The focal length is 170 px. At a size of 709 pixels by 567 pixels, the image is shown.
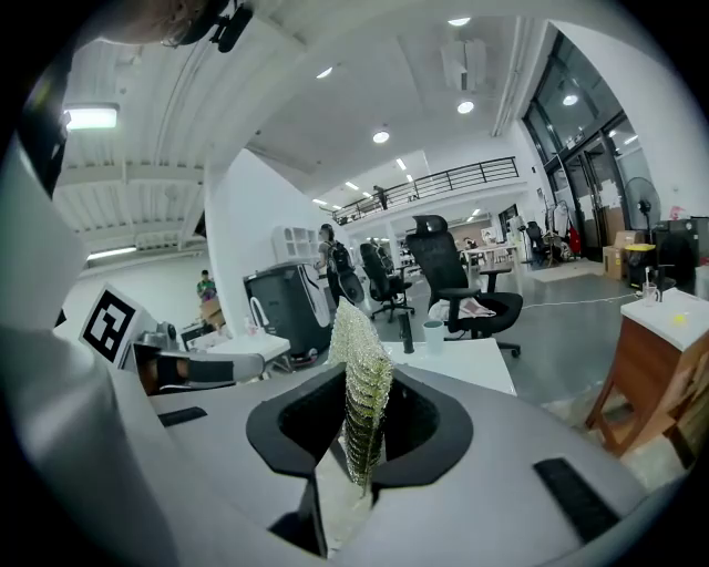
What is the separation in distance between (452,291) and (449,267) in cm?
38.5

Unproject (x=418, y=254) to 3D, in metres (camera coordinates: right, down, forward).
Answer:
(0.381, -0.193, 1.122)

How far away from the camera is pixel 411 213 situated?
215.59 inches

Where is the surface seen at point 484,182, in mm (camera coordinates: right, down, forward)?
(3836, -3160, 4140)

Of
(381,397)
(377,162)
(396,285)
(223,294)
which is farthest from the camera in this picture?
(377,162)

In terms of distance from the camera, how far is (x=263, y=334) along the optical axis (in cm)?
112.7

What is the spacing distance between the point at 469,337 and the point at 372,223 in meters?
5.562

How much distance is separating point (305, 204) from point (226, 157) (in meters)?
2.561

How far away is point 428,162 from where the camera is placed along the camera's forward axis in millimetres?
4826

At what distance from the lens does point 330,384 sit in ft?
0.259

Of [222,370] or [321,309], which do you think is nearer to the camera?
[222,370]

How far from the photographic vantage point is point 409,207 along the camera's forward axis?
5.418m

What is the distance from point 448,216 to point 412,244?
17.278 feet

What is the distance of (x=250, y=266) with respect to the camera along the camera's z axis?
233.6 centimetres

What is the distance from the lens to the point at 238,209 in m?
2.236

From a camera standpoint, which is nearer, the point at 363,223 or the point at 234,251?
the point at 234,251

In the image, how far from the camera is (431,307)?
1.049m

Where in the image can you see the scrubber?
[358, 348]
